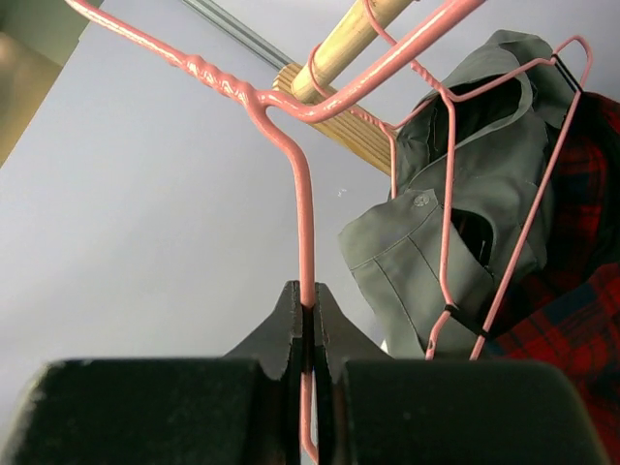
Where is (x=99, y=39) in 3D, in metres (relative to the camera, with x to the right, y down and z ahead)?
(-0.440, -0.405, 0.768)

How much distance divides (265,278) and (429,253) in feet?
2.045

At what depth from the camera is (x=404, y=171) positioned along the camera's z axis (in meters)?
0.421

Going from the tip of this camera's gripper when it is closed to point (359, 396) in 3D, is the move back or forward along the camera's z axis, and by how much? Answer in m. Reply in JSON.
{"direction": "back", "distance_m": 0.117}

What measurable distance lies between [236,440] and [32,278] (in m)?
0.902

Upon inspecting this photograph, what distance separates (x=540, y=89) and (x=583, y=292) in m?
0.246

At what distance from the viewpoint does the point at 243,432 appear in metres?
0.033

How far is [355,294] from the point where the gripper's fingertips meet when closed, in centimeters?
87.6

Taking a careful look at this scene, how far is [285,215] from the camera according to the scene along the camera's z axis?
92.8cm

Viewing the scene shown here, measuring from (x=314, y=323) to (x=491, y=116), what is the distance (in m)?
0.378

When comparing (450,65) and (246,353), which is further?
(450,65)

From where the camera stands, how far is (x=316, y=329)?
9.3cm

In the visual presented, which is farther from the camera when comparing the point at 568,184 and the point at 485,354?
the point at 568,184

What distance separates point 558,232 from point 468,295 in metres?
0.185

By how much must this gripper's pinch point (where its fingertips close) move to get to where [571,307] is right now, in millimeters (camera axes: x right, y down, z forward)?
(189, 32, 124)

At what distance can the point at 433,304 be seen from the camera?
0.337 m

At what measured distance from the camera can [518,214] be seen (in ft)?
1.175

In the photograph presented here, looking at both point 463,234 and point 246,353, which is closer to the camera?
point 246,353

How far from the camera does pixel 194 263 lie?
0.854 metres

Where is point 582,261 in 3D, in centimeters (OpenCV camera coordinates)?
(29.5, 2.7, 41.2)

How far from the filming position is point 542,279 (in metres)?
0.378

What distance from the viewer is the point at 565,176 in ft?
1.297

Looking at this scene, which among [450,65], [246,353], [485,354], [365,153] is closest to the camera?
[246,353]

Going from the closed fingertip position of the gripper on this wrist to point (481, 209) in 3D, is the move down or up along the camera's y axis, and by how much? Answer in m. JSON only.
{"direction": "up", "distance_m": 0.044}

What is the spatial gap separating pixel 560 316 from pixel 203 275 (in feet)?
2.394

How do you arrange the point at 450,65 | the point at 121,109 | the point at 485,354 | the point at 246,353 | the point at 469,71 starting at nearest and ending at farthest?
the point at 246,353, the point at 485,354, the point at 469,71, the point at 450,65, the point at 121,109

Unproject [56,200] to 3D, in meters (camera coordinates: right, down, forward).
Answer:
(-0.516, -0.073, 0.752)
